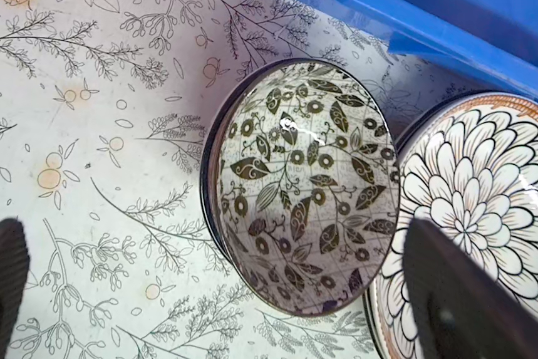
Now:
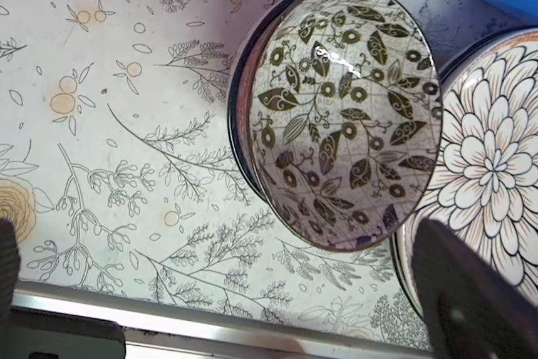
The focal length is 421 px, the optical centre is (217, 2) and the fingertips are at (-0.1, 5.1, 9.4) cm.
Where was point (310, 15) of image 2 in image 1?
[275, 89]
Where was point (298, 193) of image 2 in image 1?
[270, 260]
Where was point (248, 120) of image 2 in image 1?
[217, 190]
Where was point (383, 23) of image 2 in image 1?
[341, 94]
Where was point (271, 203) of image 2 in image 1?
[239, 270]
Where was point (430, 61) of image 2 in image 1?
[386, 128]
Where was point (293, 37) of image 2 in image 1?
[261, 109]
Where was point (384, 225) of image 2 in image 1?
[350, 289]
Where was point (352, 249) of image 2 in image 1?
[319, 313]
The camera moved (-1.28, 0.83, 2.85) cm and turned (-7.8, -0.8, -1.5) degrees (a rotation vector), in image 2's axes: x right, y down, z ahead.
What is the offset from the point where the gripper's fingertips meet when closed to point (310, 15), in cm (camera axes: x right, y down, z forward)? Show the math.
Same point in image 1: (275, 89)
Lens distortion: small
With the camera's turn undone = (275, 89) rotated by (7.8, 0.8, 1.5) degrees = (278, 32)
Parallax in x = 278 - 310 = -32 px
Pixels from centre = 278 - 217 = 61 px
Depth = (focal length * move right - pixels from centre * move ahead) / parallax = (421 * (-1.28) - 61 * 2.85) / (-32) = (-538.88 - 173.85) / (-32) = -712.73 / (-32) = 22.3 cm
Right of the camera = (x - centre x) * depth / focal length = (310 - 217) * 22.3 / 421 = 4.9 cm
Down from the camera = (y - centre y) * depth / focal length = (15 - 2) * 22.3 / 421 = 0.7 cm
Offset = (right, down, depth) - fingertips = (4.9, 0.7, 22.3) - (-0.1, 5.1, 9.4) = (5.0, -4.4, 12.9) cm
Would the fingertips close on that exact spot? no
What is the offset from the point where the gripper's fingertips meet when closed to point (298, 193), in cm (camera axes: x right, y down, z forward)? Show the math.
Same point in image 1: (270, 260)
Lens distortion: small
With the camera's turn undone = (270, 260) rotated by (7.8, 0.8, 1.5) degrees = (267, 188)
Parallax in x = 267 - 298 = -31 px
Pixels from centre = 267 - 217 = 50 px
Depth = (focal length * move right - pixels from centre * move ahead) / parallax = (421 * (-1.28) - 50 * 2.85) / (-31) = (-538.88 - 142.5) / (-31) = -681.38 / (-31) = 22.0 cm
Right of the camera ~ 4.3 cm
Down from the camera ~ 9.3 cm
Offset = (right, down, depth) - fingertips = (4.3, 9.3, 22.0) - (-0.1, 5.1, 9.4) = (4.4, 4.2, 12.6) cm
Would the fingertips close on that exact spot? no
